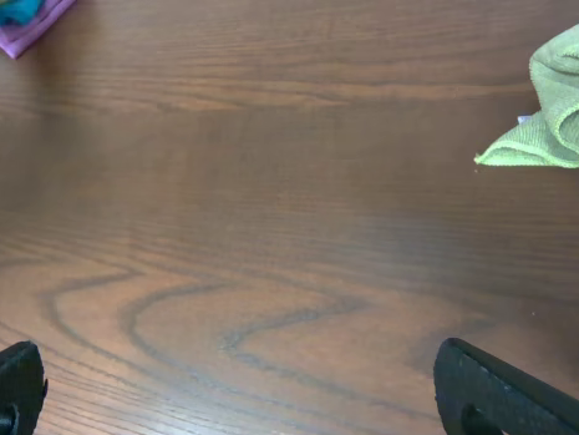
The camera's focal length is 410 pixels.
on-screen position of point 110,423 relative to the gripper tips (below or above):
below
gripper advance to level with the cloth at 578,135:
20.1cm
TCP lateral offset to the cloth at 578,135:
right 23.2cm
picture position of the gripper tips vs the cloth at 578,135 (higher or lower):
lower
